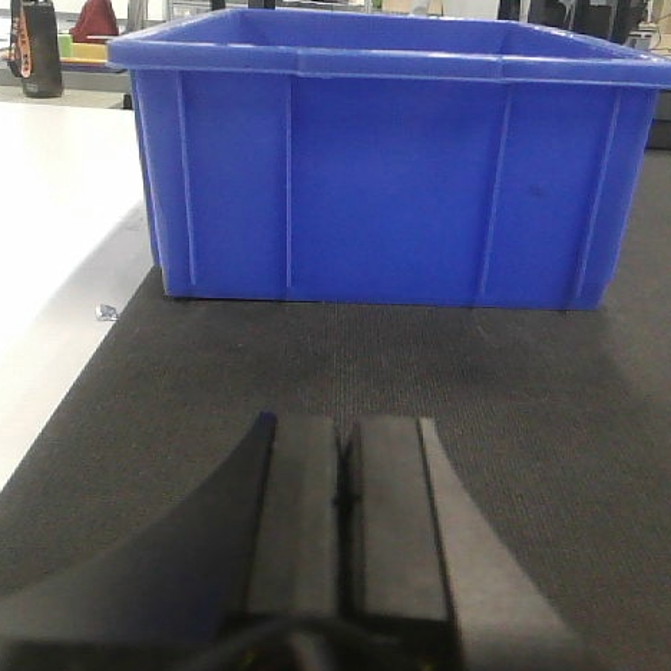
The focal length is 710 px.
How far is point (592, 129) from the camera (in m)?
0.446
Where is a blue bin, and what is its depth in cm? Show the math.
Position in the image: (396, 159)
Edge pixels: (139, 150), (640, 166)
Span in pixels = √((640 - 139)² + (166 - 150)²) = 501 px
True span ≈ 32.4 cm
Distance = focal length · true span / span in pixels = 710 · 32.4 / 501 = 45.9 cm
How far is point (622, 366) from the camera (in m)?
0.438
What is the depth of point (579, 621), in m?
0.259
